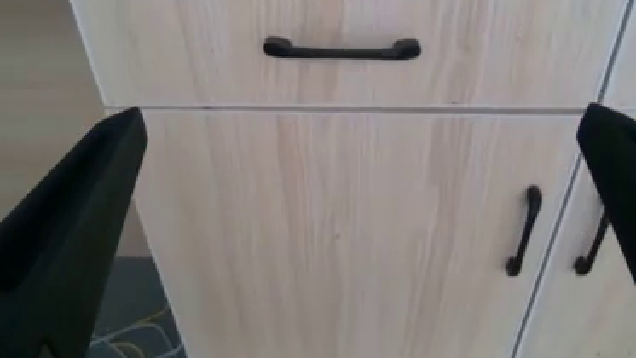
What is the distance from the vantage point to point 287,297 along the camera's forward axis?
0.72 m

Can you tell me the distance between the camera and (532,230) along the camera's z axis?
2.058 ft

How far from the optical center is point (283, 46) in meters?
0.46

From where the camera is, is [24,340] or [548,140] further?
[548,140]

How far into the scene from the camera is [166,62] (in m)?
0.49

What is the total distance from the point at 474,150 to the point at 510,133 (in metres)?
0.04

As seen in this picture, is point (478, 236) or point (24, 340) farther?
point (478, 236)

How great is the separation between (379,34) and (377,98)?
6.5cm

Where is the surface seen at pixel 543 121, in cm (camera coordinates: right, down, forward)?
(21.0, -5.3, 51.9)

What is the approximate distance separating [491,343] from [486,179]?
0.32 metres

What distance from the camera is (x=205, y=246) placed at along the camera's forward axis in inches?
25.89

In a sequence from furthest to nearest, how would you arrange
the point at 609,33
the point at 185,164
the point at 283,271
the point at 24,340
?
the point at 283,271 > the point at 185,164 > the point at 609,33 > the point at 24,340

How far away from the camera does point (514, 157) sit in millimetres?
552

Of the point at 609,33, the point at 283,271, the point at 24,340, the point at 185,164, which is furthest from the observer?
the point at 283,271

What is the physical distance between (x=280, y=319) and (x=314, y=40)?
0.42 m

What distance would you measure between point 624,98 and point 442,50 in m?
0.18

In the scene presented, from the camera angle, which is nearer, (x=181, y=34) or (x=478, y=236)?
(x=181, y=34)

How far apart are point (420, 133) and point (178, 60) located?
0.23 m

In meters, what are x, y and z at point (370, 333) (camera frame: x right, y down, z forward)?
(0.071, 0.210, 0.774)

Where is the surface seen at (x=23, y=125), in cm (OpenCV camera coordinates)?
(-60.9, -11.1, 115.1)

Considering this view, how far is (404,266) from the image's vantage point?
0.67 m

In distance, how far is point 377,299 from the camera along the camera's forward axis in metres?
0.72

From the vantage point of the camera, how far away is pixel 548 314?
741mm
